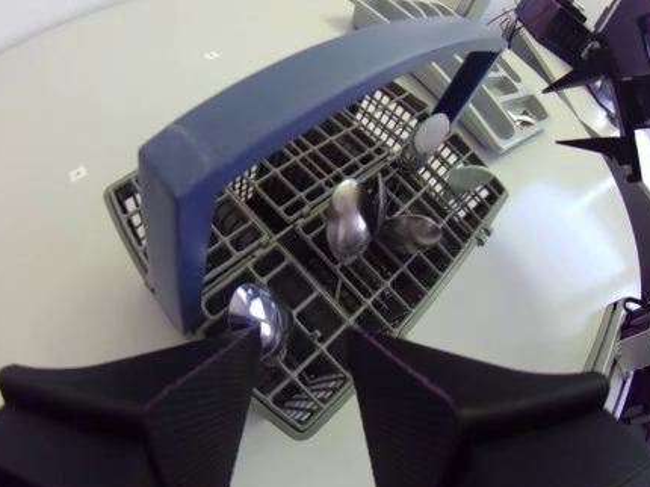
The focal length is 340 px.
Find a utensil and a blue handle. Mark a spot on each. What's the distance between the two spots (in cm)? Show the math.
Utensil: at (411, 235), depth ~ 15.9 cm
Blue handle: at (247, 121), depth ~ 6.4 cm
Difference across the image ~ 6.6 cm
Depth difference = 15.9 - 6.4 = 9.5 cm
Straight-line distance = sqrt(difference across the image**2 + depth difference**2) = sqrt(6.6**2 + 9.5**2) = 11.6 cm
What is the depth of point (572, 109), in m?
0.692
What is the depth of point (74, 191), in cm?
26.6
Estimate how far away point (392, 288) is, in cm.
15.6
